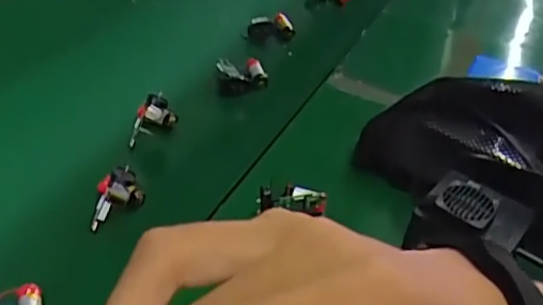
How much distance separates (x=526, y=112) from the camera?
53.6cm

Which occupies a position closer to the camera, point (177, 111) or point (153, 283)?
point (153, 283)

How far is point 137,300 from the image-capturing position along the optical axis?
17.2 cm

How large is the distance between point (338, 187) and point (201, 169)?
0.140 metres

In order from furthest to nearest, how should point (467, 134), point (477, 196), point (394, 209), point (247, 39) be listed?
1. point (247, 39)
2. point (394, 209)
3. point (467, 134)
4. point (477, 196)

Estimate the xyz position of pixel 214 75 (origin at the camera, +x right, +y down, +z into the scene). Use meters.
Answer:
(-0.060, -0.082, 0.646)

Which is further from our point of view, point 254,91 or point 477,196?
point 254,91

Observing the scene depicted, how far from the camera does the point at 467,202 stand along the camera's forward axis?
460mm

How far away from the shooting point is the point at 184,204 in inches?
23.29

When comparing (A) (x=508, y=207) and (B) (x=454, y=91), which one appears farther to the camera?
(B) (x=454, y=91)

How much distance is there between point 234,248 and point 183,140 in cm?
44.4

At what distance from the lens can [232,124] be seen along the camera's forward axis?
64.3 cm

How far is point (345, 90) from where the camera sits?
0.682 meters

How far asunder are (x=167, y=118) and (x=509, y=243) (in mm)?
322

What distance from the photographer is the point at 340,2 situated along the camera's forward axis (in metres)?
0.848

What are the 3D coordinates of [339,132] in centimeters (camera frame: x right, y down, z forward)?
(7.2, -2.2, 64.2)

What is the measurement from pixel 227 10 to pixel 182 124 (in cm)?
19.6

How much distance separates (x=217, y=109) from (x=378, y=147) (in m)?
0.183

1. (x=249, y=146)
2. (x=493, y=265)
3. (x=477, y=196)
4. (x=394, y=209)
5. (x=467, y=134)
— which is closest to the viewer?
(x=493, y=265)

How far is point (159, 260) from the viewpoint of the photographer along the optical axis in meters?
0.172

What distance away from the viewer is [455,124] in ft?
1.733

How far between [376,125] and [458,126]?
0.251 feet

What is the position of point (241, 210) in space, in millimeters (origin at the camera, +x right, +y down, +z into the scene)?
(-30, 57, 599)
